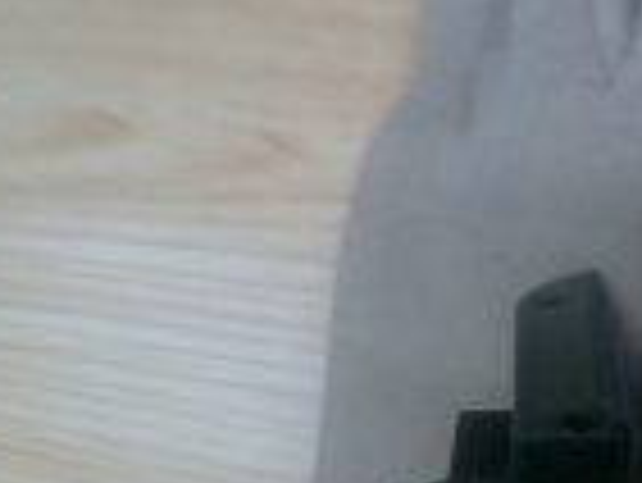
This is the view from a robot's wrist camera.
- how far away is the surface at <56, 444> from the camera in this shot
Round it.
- 17 centimetres
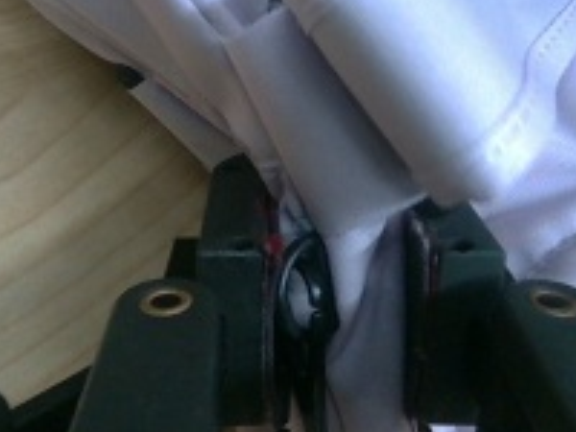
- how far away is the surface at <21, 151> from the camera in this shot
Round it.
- 11 centimetres
